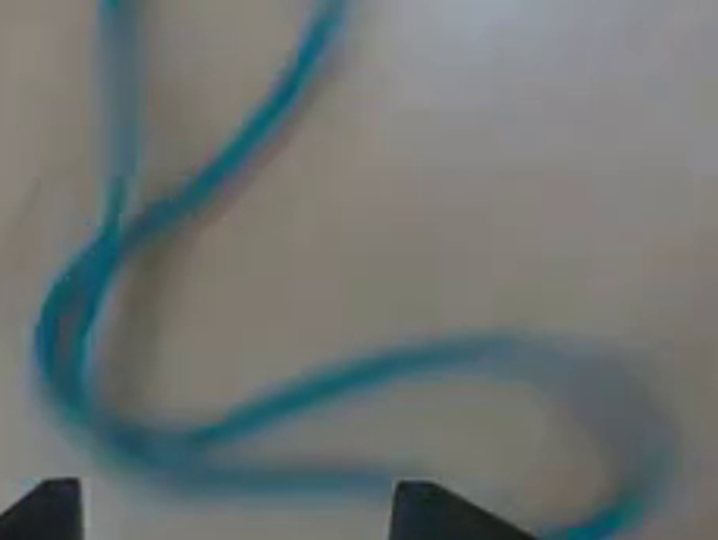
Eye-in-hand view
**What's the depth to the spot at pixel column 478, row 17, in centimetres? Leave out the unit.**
13.0

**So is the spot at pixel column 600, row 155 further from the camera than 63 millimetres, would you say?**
Yep

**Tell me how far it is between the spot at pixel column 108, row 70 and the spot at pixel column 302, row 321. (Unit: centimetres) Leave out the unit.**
4.1

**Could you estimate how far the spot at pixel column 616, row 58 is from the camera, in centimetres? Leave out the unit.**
13.5

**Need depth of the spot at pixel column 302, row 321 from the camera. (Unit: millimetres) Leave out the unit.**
137

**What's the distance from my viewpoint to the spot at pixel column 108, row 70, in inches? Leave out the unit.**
4.9

